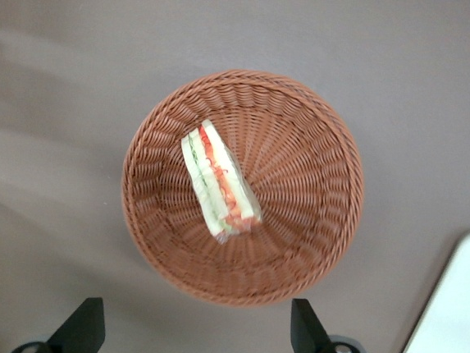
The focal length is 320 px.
The basket at [312, 164] is, relative to the gripper in this image, on the right.
To reach the sandwich, the basket at [312, 164] would have to move horizontally in the image, toward the left.
